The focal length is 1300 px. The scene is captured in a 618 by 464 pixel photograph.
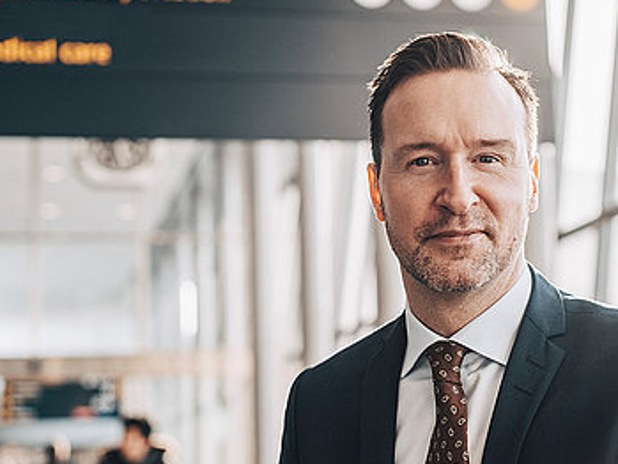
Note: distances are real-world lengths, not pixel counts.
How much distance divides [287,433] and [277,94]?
255cm

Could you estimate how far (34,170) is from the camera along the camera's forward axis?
16851mm

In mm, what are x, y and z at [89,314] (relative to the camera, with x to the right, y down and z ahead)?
(-2767, 1037, 16578)

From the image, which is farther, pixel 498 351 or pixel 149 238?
pixel 149 238

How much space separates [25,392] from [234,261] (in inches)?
134

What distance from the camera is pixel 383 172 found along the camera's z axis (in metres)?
1.48

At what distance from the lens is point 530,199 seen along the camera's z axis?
1500 mm

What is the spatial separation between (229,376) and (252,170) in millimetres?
3308

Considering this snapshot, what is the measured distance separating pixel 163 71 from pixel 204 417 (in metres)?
12.7

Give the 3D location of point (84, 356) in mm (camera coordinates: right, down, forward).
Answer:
(-2774, 1540, 16245)

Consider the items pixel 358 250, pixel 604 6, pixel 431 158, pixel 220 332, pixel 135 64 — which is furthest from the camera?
pixel 220 332

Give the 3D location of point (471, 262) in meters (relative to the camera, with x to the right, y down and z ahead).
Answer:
(0.18, 0.03, 1.45)

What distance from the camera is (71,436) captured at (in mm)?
18170

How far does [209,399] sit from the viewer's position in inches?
646

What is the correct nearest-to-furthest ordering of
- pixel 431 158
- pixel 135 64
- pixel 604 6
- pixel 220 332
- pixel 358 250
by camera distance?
pixel 431 158 < pixel 135 64 < pixel 604 6 < pixel 358 250 < pixel 220 332

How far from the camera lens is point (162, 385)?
56.1 feet

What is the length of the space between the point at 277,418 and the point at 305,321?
6.60ft

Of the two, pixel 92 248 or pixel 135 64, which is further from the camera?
pixel 92 248

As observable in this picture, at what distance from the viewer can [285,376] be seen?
1390 cm

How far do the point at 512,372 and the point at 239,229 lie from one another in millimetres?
15336

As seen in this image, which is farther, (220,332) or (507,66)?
(220,332)

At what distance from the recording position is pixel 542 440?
1418 millimetres

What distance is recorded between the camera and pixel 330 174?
12.2 metres
